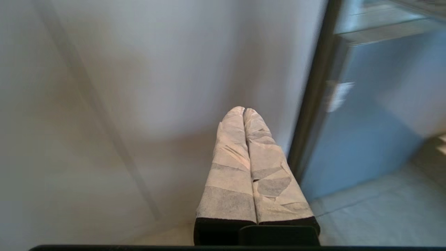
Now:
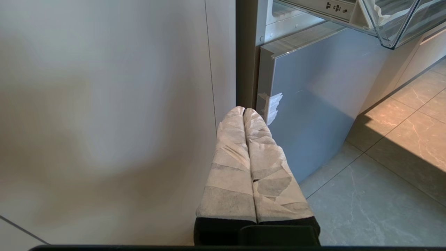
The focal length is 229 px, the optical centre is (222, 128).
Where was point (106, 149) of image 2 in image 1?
[164, 106]
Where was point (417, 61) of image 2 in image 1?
out of view
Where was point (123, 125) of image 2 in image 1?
[179, 87]
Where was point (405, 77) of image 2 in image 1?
out of view
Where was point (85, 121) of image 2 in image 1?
[153, 79]
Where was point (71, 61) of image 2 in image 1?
[152, 28]
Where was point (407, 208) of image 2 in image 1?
out of view
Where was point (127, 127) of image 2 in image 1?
[182, 90]
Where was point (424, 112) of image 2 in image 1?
out of view
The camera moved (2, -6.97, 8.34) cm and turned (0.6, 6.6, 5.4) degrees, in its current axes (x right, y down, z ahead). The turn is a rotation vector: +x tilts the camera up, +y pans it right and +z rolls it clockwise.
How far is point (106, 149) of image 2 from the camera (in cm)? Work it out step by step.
In image 1: (164, 106)
Lens distortion: small
Without the rotation = (164, 106) rotated by (-0.6, -6.6, -5.4) degrees = (133, 115)
Parallax in y = 115 - 149 = -34 px
Pixels from centre = 115 - 128 = -13 px
Depth = (focal length × move down - pixels from centre × move ahead) / parallax = (229 × (-6.97) - (-13) × 8.34) / (-34) = (-1596.13 - (-108.42)) / (-34) = -1487.71 / (-34) = 43.8 cm
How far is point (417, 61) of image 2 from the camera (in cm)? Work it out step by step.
In image 1: out of view, so can't triangulate
Depth by eye ≈ 142.9 cm
